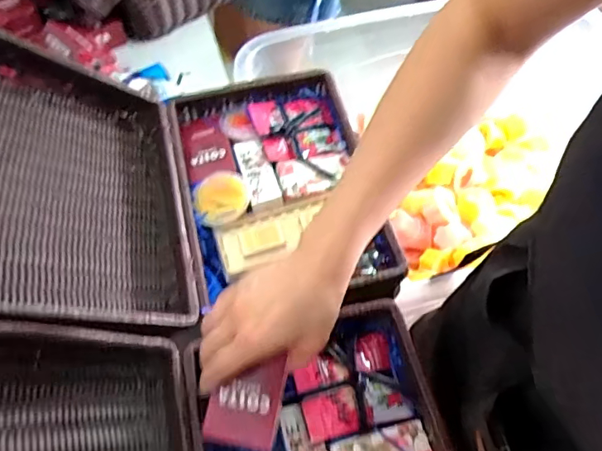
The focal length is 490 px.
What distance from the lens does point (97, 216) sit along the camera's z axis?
1.679 ft

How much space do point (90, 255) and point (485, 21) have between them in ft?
1.314

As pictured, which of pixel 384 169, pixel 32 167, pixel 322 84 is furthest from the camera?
pixel 322 84

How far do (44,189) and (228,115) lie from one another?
24.0 cm

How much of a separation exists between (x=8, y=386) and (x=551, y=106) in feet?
3.292

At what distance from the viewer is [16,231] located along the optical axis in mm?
443

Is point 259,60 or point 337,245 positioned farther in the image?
point 259,60

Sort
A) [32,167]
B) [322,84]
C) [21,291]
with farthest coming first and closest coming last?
[322,84]
[32,167]
[21,291]

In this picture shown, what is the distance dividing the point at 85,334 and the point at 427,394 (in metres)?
0.297

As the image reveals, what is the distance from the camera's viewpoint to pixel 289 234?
55.9 centimetres

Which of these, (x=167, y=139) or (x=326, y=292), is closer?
(x=326, y=292)

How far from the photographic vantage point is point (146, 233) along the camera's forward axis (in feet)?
1.771

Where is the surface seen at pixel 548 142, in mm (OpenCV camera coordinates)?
(511, -171, 1014)

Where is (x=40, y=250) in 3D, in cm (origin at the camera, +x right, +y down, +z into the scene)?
(-23.9, 2.3, 45.1)

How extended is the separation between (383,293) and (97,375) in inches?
10.80

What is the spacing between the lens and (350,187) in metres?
0.356

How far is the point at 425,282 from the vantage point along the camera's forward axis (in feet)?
1.922

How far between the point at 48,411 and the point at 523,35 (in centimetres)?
44.0

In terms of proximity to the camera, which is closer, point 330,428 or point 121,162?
point 330,428

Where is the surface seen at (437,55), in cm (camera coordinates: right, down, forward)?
(9.0, -11.1, 32.3)

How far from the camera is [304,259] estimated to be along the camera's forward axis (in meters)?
0.352

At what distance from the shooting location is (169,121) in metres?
0.594

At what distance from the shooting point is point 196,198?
1.821ft
